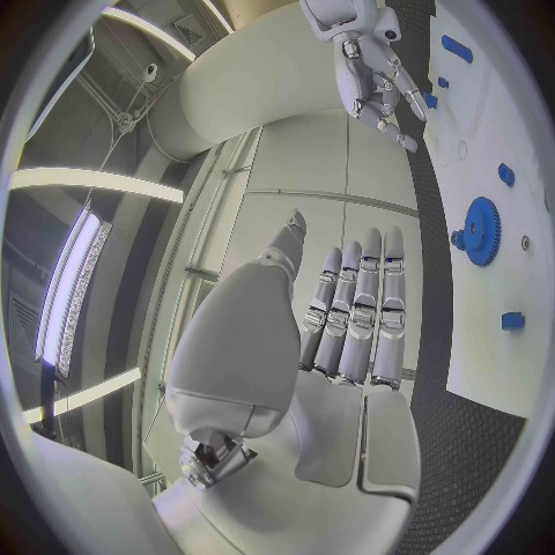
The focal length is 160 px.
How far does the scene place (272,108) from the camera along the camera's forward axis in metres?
1.056

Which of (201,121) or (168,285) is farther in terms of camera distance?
(168,285)

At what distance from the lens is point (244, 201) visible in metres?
1.262

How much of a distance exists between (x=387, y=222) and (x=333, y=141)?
27.99 inches

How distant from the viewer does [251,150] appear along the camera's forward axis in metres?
1.971

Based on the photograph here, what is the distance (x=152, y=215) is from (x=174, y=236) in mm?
372

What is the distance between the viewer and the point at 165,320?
1534mm

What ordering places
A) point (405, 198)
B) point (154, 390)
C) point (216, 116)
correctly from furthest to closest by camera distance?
point (154, 390)
point (216, 116)
point (405, 198)

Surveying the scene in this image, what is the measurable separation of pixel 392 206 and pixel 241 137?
7.990 feet

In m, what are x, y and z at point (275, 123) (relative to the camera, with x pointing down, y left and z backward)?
(-1.332, 0.051, -1.344)

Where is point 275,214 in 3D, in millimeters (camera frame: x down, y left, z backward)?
(-393, 36, -1127)

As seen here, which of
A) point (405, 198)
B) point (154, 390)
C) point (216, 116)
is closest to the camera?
point (405, 198)

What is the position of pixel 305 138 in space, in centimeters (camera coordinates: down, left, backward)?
(-101.1, -22.4, -116.7)

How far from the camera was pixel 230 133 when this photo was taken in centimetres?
128.0

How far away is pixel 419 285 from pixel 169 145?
2.457 m

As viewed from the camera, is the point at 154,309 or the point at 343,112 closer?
the point at 343,112

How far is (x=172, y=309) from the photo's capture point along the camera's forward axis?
1.625m

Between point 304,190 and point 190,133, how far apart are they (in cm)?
129.5

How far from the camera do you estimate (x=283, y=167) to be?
118.8 centimetres

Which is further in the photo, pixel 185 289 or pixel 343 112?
pixel 185 289

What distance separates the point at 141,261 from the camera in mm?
1321

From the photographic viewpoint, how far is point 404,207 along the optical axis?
80.4cm

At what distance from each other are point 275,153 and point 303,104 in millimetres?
439
